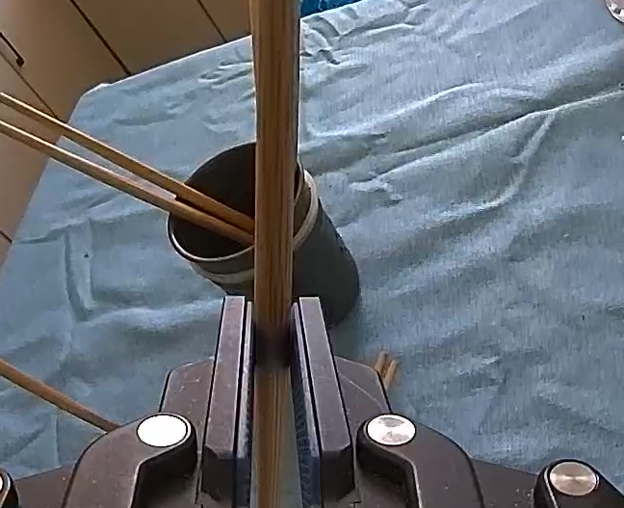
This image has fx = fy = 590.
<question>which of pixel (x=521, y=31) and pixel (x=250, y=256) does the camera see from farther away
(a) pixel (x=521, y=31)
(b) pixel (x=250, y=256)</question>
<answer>(a)</answer>
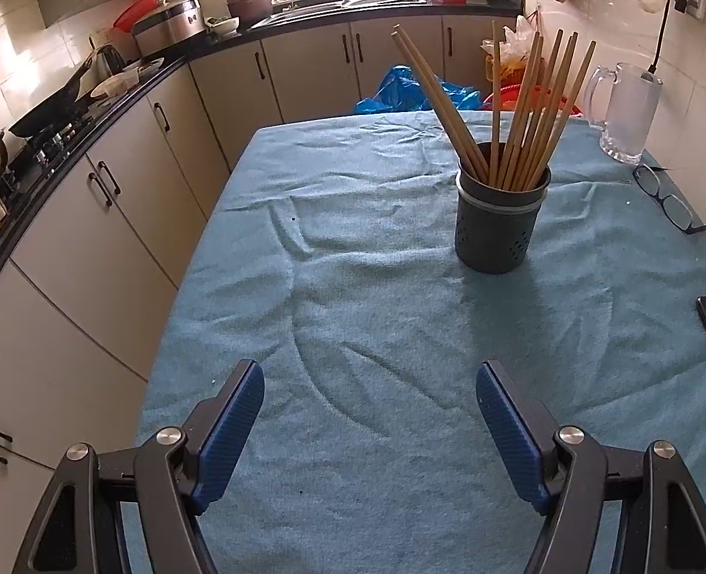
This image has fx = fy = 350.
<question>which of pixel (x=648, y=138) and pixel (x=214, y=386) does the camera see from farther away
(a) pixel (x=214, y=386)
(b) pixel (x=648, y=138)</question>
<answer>(b)</answer>
